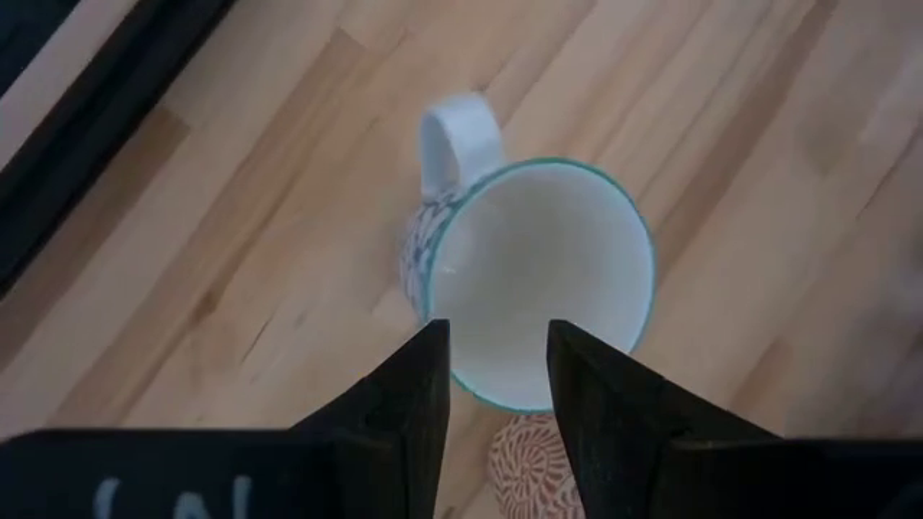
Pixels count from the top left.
[request] Give the fingertip-relative position of the mug, gripper frame. I need it in cm.
[reply] Right: 2.5 cm, then up: 0.2 cm, then forward: 5.7 cm
[request] tool tip to the handle, distance please
I need it in cm.
[reply] 6.6 cm
